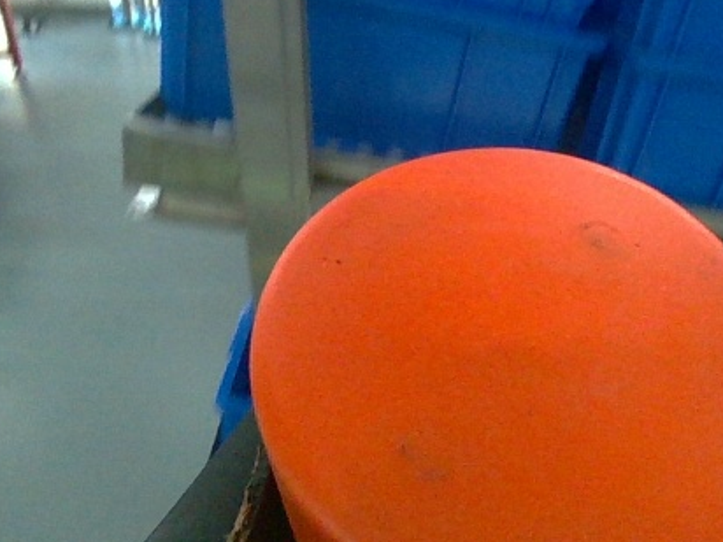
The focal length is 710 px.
[INFO] depth at the steel post at [262, 20] (mm): 597
[INFO] depth at the capacitor at [523, 369] (mm): 61
[INFO] depth at the surface at [362, 134] (mm): 791
[INFO] depth at the surface at [620, 25] (mm): 716
[INFO] depth at the surface at [378, 195] (mm): 71
[INFO] depth at the surface at [381, 346] (mm): 63
[INFO] measured depth of the surface at [409, 185] (mm): 71
[INFO] the surface at [427, 358] range from camera (mm): 62
